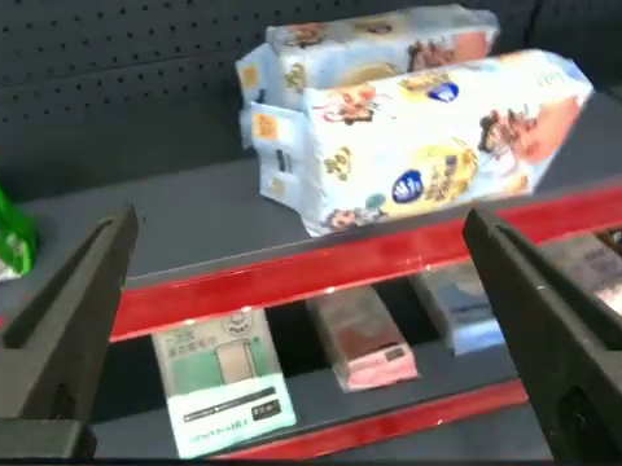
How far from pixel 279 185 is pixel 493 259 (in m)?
0.262

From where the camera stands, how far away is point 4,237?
0.304 metres

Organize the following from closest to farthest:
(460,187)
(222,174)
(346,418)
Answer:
1. (460,187)
2. (222,174)
3. (346,418)

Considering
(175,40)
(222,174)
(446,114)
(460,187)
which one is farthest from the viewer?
(175,40)

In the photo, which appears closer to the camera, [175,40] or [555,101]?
[555,101]

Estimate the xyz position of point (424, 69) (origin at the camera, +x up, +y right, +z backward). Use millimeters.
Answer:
(151, 104, -408)

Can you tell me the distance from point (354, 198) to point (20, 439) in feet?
0.908

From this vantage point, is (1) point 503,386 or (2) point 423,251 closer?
(2) point 423,251

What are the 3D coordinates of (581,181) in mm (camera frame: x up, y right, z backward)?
(43, 224, -378)

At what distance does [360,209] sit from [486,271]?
0.208m

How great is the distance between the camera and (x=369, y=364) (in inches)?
26.17

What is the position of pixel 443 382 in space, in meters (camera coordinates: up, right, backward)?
(-0.234, 0.206, -0.684)

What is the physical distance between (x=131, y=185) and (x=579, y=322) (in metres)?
0.395

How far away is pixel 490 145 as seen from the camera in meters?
0.324

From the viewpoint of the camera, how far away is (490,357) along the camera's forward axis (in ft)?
2.342

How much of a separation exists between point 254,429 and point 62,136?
0.457 meters

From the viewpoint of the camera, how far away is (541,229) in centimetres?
38.4

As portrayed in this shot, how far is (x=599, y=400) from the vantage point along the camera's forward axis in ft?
0.261

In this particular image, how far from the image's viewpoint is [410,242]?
355mm

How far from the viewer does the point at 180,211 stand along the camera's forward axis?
1.242ft

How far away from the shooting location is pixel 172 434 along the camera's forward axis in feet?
1.966

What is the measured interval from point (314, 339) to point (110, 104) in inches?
18.74
